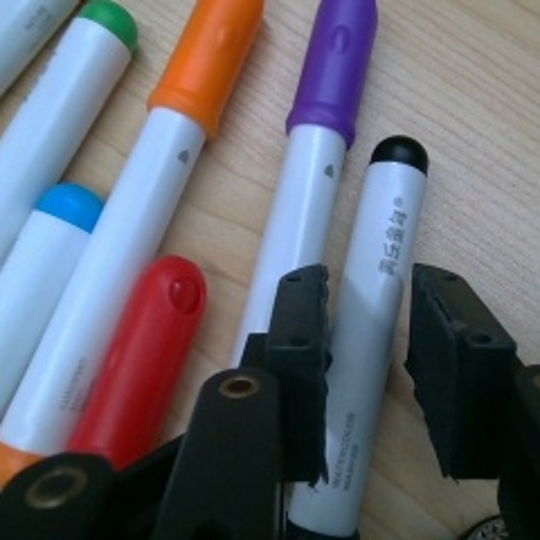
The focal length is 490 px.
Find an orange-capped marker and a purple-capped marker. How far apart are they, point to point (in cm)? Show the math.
Orange-capped marker: pixel (208, 57), depth ~ 11.7 cm
Purple-capped marker: pixel (327, 91), depth ~ 11.6 cm
Gap across the image ~ 3.0 cm
Depth gap = 11.7 - 11.6 = 0.1 cm
Distance = sqrt(gap across the image**2 + depth gap**2) = sqrt(3.0**2 + 0.1**2) = 3.0 cm
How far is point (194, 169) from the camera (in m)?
0.13
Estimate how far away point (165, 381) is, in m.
0.10
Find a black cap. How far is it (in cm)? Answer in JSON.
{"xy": [401, 151], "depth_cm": 10.9}
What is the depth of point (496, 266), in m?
0.12
